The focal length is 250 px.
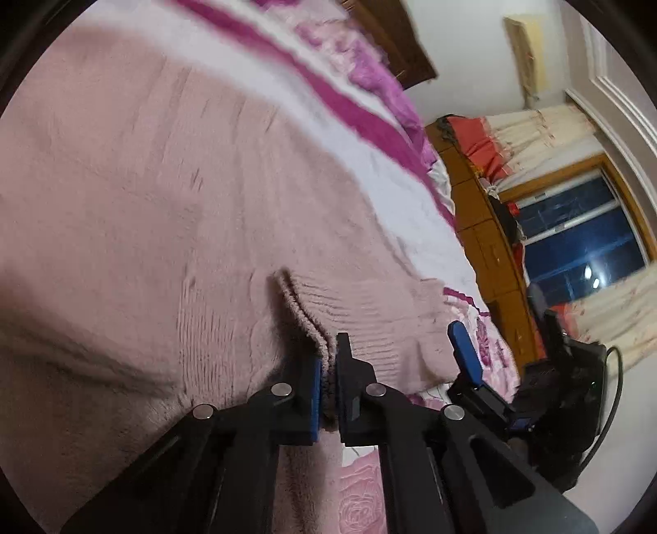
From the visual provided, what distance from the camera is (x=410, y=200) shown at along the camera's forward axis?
34.7 cm

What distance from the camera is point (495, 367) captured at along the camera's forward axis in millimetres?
471

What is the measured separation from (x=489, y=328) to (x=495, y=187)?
62.41 inches

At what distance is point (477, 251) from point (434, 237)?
1.311m

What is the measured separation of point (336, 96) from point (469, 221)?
1.484m

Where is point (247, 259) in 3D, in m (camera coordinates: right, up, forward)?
(-0.040, 0.008, 0.117)

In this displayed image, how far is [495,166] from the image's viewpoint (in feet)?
5.377

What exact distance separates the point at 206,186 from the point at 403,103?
63.7 cm

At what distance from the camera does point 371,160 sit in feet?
1.004

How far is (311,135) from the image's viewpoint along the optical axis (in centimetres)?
20.7

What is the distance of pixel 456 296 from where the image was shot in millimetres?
355

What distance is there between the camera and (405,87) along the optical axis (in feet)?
4.918

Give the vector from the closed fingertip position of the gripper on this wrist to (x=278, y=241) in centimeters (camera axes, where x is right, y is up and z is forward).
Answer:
(-2.8, 5.3, 0.4)

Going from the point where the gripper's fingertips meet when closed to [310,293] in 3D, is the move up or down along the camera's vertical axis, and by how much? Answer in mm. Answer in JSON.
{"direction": "up", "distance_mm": 25}

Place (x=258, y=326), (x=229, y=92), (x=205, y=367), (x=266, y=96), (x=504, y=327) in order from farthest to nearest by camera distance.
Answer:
(x=504, y=327) > (x=266, y=96) > (x=229, y=92) > (x=258, y=326) > (x=205, y=367)

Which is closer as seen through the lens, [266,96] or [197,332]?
[197,332]

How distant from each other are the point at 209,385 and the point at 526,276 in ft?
6.752

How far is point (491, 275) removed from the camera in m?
1.325

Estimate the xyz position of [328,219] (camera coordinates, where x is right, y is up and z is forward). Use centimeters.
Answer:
(-0.1, 4.0, 17.5)

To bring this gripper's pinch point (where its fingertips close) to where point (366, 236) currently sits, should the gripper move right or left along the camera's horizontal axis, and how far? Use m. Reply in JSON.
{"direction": "right", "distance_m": 0.032}

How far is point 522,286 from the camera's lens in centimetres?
117.7

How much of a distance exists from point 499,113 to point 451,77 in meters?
0.685

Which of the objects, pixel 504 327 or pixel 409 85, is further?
pixel 409 85

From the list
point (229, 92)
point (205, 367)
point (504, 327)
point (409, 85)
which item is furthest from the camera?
point (409, 85)

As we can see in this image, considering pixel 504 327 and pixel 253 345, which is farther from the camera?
pixel 504 327

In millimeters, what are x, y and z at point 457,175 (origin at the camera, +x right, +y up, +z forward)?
(960, 753, 1618)

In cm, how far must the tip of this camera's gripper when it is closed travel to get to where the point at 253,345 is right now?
4.4
